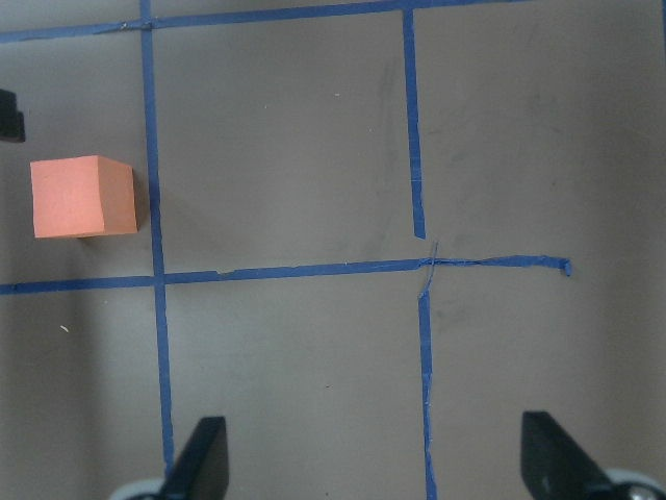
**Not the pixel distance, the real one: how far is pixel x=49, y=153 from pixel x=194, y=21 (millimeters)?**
Looks like 183 millimeters.

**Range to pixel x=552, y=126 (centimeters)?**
About 43.8 centimeters.

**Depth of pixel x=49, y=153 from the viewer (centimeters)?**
The camera is 45.2 centimeters from pixel x=49, y=153.

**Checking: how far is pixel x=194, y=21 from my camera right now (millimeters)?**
About 446 millimeters from the camera.

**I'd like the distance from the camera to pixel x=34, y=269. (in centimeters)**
About 45.3 centimeters.

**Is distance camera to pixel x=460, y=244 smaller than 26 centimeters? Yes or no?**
No.

